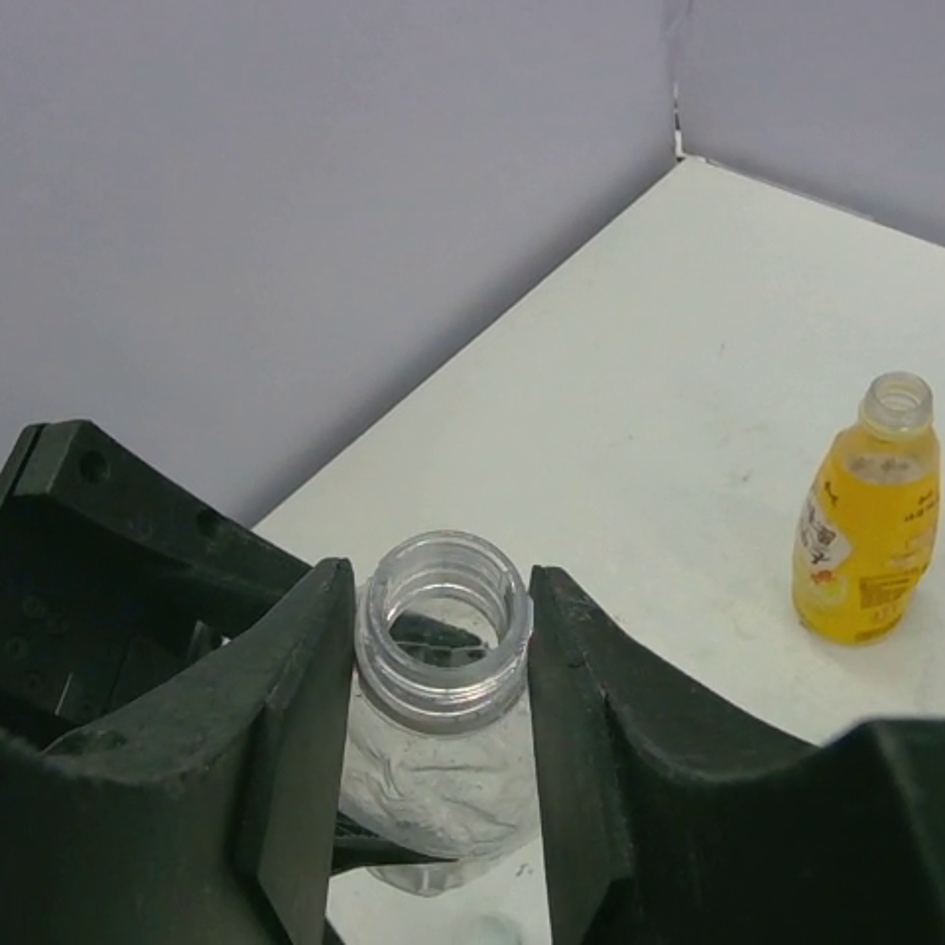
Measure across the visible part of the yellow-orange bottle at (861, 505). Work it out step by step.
Physical size ~ 6.4 cm
Opposite edges: (810, 495), (936, 520)
Size in the image = sqrt((936 - 810)**2 + (520 - 495)**2) = 128 px
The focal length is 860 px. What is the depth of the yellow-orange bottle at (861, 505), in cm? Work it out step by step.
Depth = focal length * physical size / size in the image = 860 * 6.4 / 128 = 43.0 cm
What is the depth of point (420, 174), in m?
0.68
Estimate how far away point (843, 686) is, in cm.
52.7
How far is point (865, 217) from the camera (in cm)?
76.0
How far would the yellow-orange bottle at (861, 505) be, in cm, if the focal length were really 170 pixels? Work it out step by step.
Depth = focal length * physical size / size in the image = 170 * 6.4 / 128 = 8.5 cm
